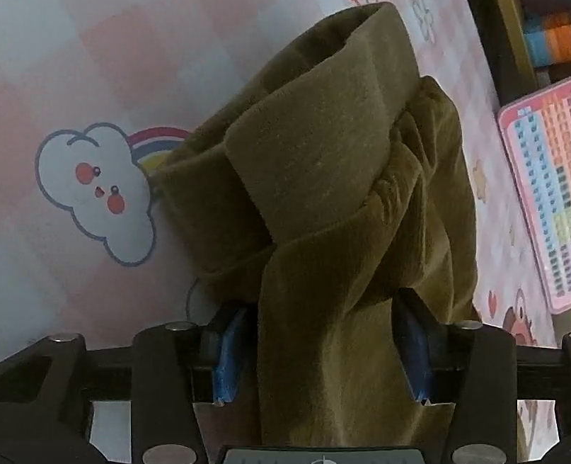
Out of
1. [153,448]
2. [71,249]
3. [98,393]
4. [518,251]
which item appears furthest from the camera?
[518,251]

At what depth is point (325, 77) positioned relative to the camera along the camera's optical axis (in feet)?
0.411

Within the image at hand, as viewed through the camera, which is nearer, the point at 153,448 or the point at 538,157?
the point at 153,448

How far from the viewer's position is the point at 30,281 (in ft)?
0.382

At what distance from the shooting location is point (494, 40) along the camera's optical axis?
52.2cm

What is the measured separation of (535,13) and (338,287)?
54.1cm

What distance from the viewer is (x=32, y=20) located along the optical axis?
118 mm

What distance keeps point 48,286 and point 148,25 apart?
8.4 centimetres

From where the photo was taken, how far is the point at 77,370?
89 mm

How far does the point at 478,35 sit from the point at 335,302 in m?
0.458

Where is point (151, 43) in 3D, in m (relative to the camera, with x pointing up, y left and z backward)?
(0.057, 0.042, -0.152)

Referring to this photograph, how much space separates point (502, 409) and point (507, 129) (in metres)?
0.483

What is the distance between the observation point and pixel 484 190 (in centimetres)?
42.7

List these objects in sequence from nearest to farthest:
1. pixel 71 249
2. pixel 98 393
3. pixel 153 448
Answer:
pixel 153 448 → pixel 98 393 → pixel 71 249

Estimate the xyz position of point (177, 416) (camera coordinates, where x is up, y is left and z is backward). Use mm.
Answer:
(-28, 16, -74)

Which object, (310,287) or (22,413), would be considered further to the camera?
(310,287)

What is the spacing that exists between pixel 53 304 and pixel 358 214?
0.079 m

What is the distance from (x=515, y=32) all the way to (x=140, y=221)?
0.492 m

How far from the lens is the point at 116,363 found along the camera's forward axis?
0.100 m

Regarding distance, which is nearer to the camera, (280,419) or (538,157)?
(280,419)

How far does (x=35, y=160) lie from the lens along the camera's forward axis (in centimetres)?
11.9

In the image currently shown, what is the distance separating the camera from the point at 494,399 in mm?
75

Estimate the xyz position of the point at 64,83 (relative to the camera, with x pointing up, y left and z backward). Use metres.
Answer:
(0.037, 0.059, -0.127)
